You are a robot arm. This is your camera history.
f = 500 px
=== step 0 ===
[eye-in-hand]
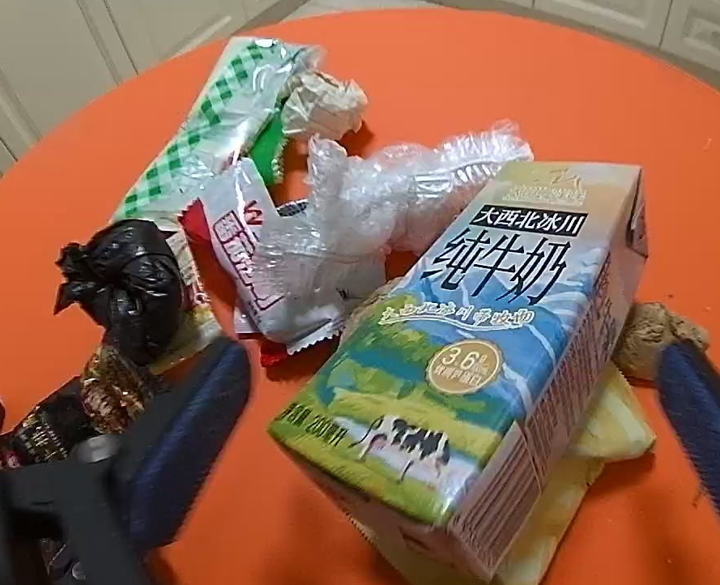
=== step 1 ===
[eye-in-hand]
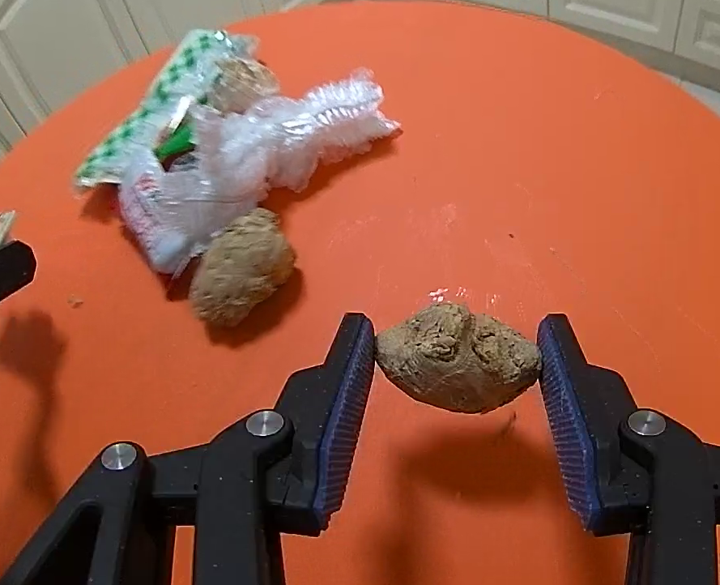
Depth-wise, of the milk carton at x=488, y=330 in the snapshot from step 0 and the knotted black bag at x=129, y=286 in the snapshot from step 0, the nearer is the milk carton.
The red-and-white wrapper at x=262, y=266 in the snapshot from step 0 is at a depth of 7 in.
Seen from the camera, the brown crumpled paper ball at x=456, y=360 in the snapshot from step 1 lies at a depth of 4 in.
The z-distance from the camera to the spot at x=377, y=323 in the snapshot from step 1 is 7 in.
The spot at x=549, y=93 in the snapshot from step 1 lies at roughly 9 in from the camera.
